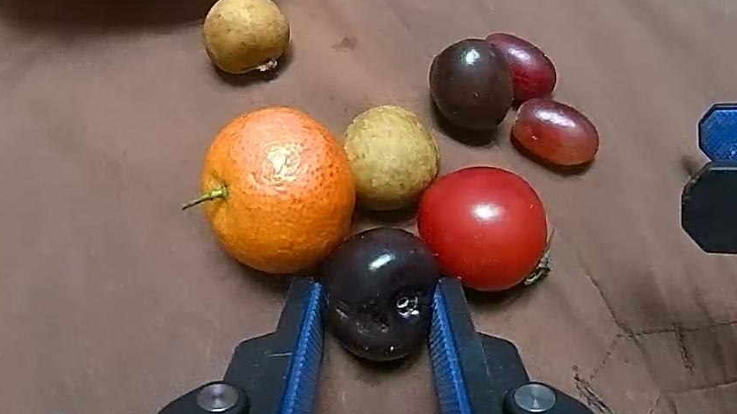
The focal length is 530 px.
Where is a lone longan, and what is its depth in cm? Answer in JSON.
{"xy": [246, 33], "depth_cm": 15.7}
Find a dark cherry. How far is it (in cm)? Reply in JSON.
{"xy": [381, 295], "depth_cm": 11.0}
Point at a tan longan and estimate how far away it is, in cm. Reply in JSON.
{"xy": [392, 156], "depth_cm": 13.1}
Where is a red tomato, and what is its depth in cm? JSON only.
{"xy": [483, 226], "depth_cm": 11.8}
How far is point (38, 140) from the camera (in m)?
0.150
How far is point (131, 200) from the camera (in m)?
0.141
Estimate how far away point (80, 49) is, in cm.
17.3
